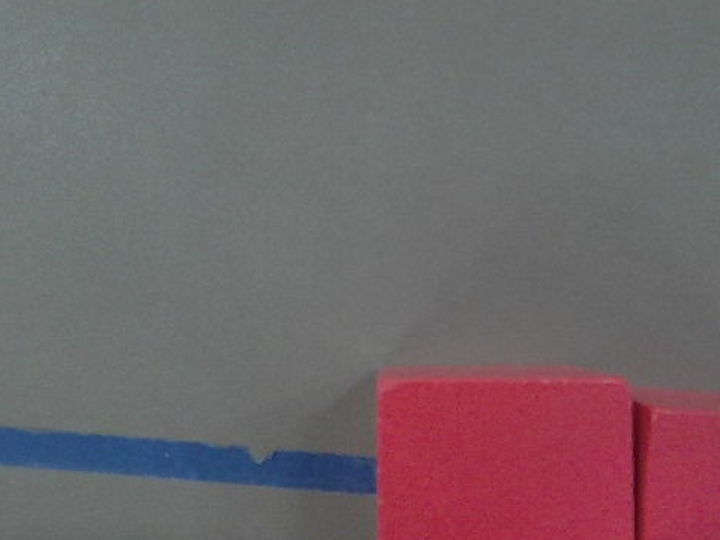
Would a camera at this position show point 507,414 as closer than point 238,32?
Yes

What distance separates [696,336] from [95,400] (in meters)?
0.160

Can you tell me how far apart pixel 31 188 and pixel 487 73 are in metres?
0.125

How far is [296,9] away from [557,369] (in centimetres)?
11.6

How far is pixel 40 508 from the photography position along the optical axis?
18.8 centimetres

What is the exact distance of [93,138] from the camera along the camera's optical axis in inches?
7.59

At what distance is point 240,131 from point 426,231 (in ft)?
0.184

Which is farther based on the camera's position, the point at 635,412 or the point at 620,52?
the point at 620,52

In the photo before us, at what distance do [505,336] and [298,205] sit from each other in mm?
65

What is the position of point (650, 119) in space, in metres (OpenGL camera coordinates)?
(0.079, 0.041, -0.189)

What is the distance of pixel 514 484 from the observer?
0.137 metres

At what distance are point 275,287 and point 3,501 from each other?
89mm

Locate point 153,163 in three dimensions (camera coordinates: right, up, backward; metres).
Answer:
(-0.054, 0.028, -0.192)

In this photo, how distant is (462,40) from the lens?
0.628 feet

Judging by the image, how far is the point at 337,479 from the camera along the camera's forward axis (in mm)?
186

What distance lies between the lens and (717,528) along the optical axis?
13.4cm

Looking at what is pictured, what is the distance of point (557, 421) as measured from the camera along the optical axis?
0.137 metres

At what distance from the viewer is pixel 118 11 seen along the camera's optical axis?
7.66 inches

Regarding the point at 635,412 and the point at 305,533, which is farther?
the point at 305,533

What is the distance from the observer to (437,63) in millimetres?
191

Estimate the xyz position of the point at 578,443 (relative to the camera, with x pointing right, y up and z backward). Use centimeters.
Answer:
(4.3, -3.4, -13.7)
